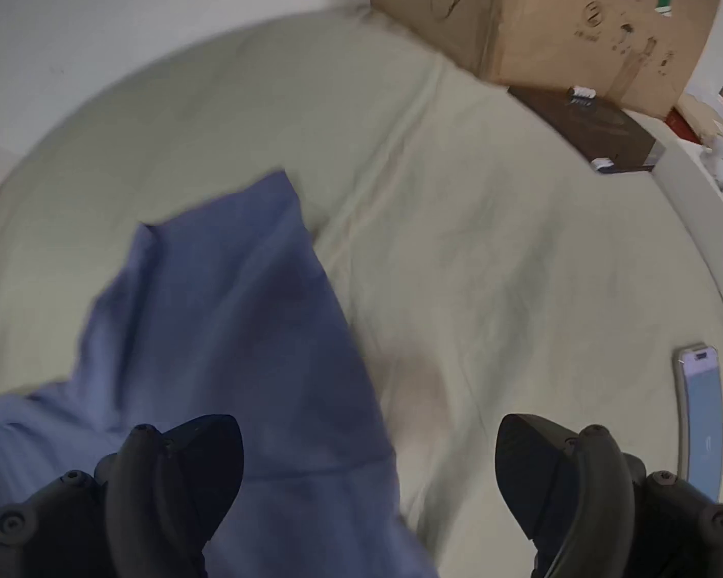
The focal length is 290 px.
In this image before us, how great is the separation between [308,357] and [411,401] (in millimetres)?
54

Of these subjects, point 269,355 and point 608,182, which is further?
point 608,182

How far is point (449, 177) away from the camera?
7.60 inches

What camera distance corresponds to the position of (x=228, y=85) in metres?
0.303

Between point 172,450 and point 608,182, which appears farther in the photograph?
point 608,182

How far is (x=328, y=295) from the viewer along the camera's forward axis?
6.10 inches

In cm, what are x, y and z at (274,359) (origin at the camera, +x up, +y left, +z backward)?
(-3.6, 4.4, -14.0)

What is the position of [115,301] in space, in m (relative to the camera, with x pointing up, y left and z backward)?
(-0.009, 0.175, -0.158)

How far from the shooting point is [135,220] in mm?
195

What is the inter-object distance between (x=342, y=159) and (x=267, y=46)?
401mm

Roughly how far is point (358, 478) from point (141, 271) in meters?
0.192

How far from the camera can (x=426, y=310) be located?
0.149 metres

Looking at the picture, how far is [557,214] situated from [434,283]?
117mm

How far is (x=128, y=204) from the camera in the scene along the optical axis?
0.207m

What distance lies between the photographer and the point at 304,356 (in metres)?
0.141

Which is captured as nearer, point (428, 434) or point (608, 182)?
point (428, 434)

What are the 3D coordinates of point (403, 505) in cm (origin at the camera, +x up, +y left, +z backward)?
(-9.8, -1.9, -10.7)

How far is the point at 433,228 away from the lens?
0.567 ft

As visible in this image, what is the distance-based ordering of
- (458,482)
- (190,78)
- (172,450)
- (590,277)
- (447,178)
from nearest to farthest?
1. (172,450)
2. (458,482)
3. (590,277)
4. (447,178)
5. (190,78)

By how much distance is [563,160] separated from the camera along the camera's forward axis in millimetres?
206

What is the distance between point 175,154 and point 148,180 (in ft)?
0.127

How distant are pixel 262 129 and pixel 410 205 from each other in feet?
0.543

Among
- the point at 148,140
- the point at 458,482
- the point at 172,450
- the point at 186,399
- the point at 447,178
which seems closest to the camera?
the point at 172,450
